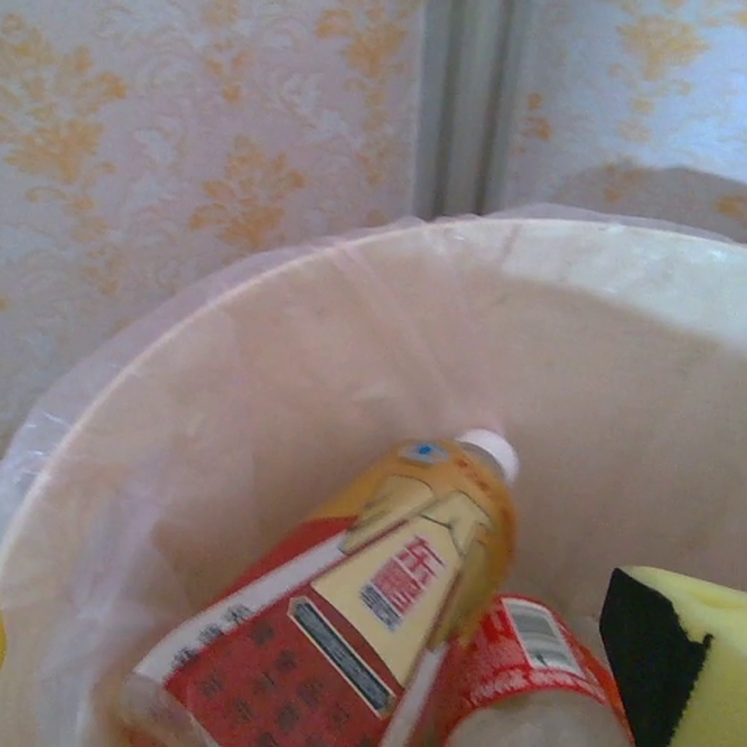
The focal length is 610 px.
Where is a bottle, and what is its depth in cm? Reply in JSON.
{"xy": [321, 649], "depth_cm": 15.9}
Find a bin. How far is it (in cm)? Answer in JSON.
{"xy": [629, 350], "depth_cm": 20.7}
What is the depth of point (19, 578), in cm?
13.3
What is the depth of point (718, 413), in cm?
20.3
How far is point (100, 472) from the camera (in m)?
0.156
